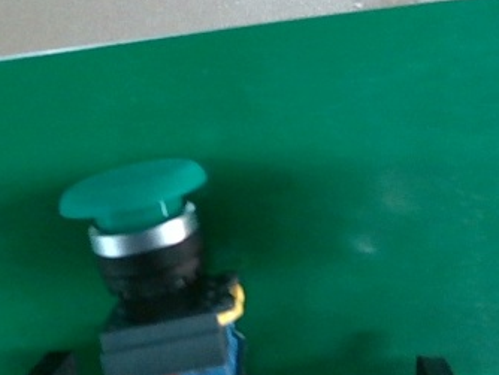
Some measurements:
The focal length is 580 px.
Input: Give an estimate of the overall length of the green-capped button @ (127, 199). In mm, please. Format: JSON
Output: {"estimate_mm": 41}
